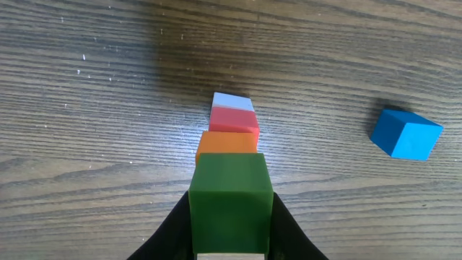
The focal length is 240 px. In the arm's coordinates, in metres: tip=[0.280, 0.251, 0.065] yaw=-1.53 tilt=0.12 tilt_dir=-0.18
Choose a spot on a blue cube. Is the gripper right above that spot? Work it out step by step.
Blue cube: pixel (406, 135)
Where the gripper would land: (230, 205)
Gap right in the picture ≈ 0.115 m
Gap up in the picture ≈ 0.010 m
Picture right, in the arm's axes = (cos(yaw), sin(yaw)) = (cos(-1.53), sin(-1.53)) = (0.041, -0.999)
Picture up, in the arm's axes = (-sin(yaw), cos(yaw)) = (0.999, 0.041)
Move = gap right * picture right + gap up * picture up = 0.115 * (0.041, -0.999) + 0.010 * (0.999, 0.041) = (0.015, -0.114) m
Target = tip + move = (0.280, 0.251) + (0.015, -0.114) = (0.295, 0.137) m
Distance to move = sqrt(0.015^2 + (-0.114)^2) = 0.115 m
Lined up (within 0.02 m)? 0.115 >= 0.02, so no
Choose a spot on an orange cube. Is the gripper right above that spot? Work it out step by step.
Orange cube: pixel (227, 141)
Where the gripper would land: (230, 205)
Gap right in the picture ≈ -0.002 m
Gap up in the picture ≈ 0.023 m
Picture right, in the arm's axes = (cos(yaw), sin(yaw)) = (cos(-1.53), sin(-1.53)) = (0.041, -0.999)
Picture up, in the arm's axes = (-sin(yaw), cos(yaw)) = (0.999, 0.041)
Move = gap right * picture right + gap up * picture up = -0.002 * (0.041, -0.999) + 0.023 * (0.999, 0.041) = (0.023, 0.003) m
Target = tip + move = (0.280, 0.251) + (0.023, 0.003) = (0.303, 0.254) m
Distance to move = sqrt(0.023^2 + 0.003^2) = 0.023 m
Lined up (within 0.02 m)? 0.023 >= 0.02, so no
